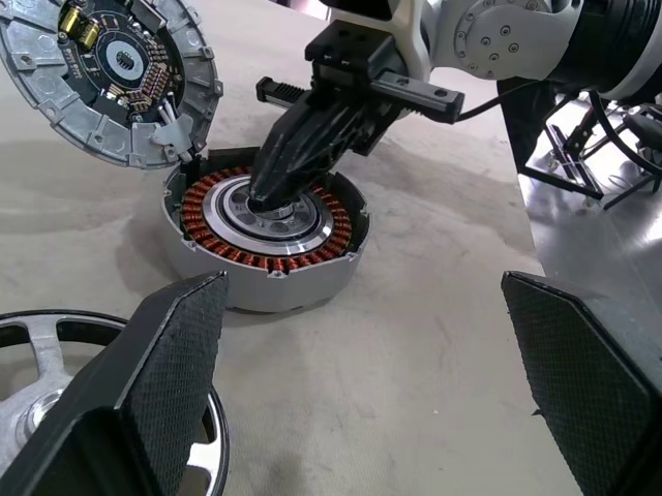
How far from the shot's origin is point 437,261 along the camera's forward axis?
0.24 meters

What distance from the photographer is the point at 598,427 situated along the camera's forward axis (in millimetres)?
67

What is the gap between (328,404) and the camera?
15.5cm

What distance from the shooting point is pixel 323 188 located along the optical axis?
21.0 centimetres

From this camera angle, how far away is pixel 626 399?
2.40 inches

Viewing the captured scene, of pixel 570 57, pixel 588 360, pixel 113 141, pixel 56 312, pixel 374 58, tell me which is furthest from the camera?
pixel 570 57

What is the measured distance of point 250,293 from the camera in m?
0.16

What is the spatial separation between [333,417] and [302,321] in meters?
0.04

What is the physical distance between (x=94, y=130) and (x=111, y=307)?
7.0 cm

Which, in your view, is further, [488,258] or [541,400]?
[488,258]

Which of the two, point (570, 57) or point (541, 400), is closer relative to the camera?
point (541, 400)

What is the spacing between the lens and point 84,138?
0.494 feet

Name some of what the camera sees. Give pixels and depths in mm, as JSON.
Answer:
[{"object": "housing", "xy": [267, 233], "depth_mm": 180}]

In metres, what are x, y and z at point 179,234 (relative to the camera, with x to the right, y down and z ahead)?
(-0.061, -0.007, 0.159)

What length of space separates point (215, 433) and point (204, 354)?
43 millimetres

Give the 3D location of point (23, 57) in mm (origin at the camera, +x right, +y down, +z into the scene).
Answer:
(-106, -66, 135)

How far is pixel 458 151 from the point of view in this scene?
0.37 metres

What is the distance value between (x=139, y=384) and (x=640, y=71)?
298 millimetres
